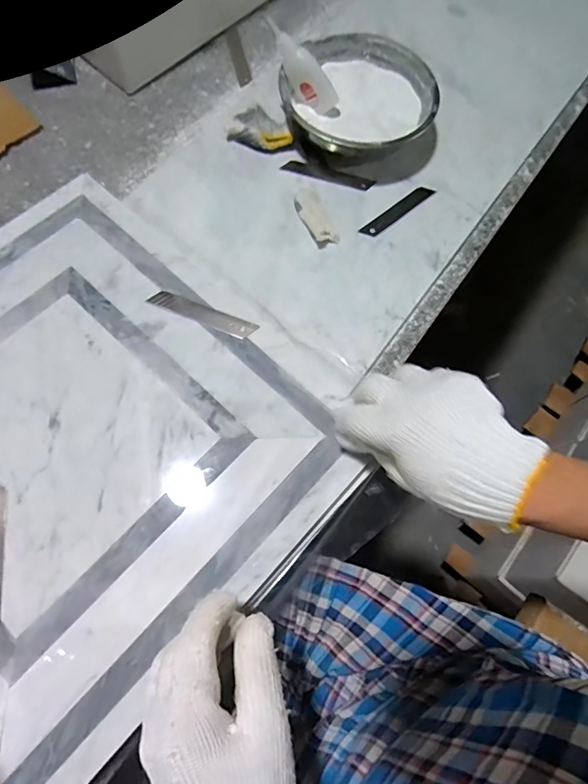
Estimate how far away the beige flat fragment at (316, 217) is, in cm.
47.8
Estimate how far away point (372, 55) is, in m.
0.483
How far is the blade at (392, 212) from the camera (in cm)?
49.7
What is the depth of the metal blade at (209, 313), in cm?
42.2
